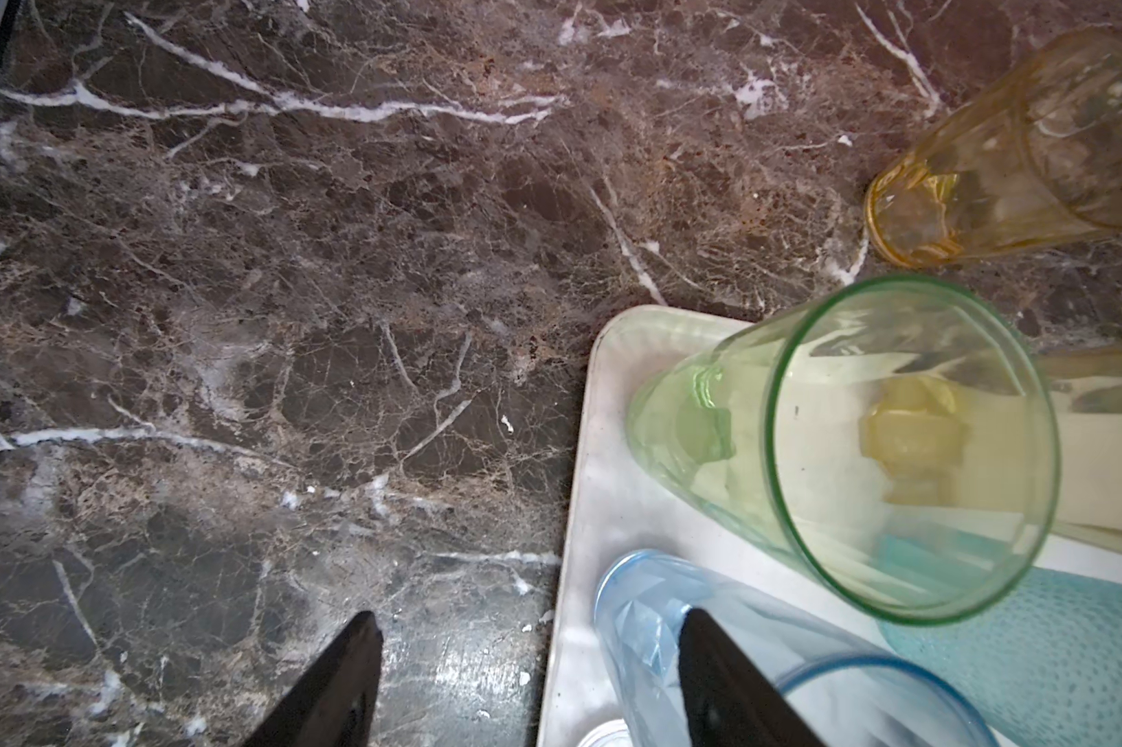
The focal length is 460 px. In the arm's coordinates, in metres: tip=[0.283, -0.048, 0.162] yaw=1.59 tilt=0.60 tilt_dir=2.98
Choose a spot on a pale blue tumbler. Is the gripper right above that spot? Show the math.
Pale blue tumbler: pixel (1072, 663)
Going straight down, the gripper lands at: (486, 511)
Gap right in the picture ≈ 0.212 m
Gap up in the picture ≈ -0.042 m
Picture right, in the arm's axes = (cos(yaw), sin(yaw)) = (cos(1.59), sin(1.59)) = (-0.019, 1.000)
Picture up, in the arm's axes = (-sin(yaw), cos(yaw)) = (-1.000, -0.019)
Move = gap right * picture right + gap up * picture up = 0.212 * (-0.019, 1.000) + (-0.042) * (-1.000, -0.019) = (0.038, 0.213) m
New position = tip + move = (0.283, -0.048) + (0.038, 0.213) = (0.321, 0.165) m
Length of the move = sqrt(0.038^2 + 0.213^2) = 0.216 m
Lined up (within 0.02 m)? 0.216 >= 0.02, so no
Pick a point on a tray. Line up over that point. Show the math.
Tray: pixel (624, 514)
Going straight down, the gripper lands at: (486, 511)
Gap right in the picture ≈ 0.074 m
Gap up in the picture ≈ -0.003 m
Picture right, in the arm's axes = (cos(yaw), sin(yaw)) = (cos(1.59), sin(1.59)) = (-0.019, 1.000)
Picture up, in the arm's axes = (-sin(yaw), cos(yaw)) = (-1.000, -0.019)
Move = gap right * picture right + gap up * picture up = 0.074 * (-0.019, 1.000) + (-0.003) * (-1.000, -0.019) = (0.002, 0.074) m
New position = tip + move = (0.283, -0.048) + (0.002, 0.074) = (0.285, 0.026) m
Length of the move = sqrt(0.002^2 + 0.074^2) = 0.074 m
Lined up already (within 0.02 m)? 0.074 >= 0.02, so no
